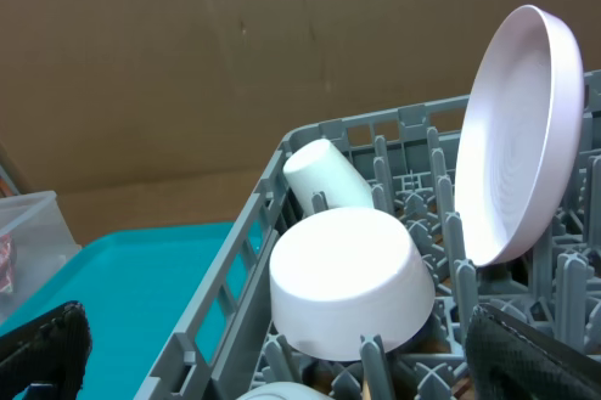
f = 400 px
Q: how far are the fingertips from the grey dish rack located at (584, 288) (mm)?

197

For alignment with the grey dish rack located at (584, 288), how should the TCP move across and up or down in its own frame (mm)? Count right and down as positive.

(161, 66)

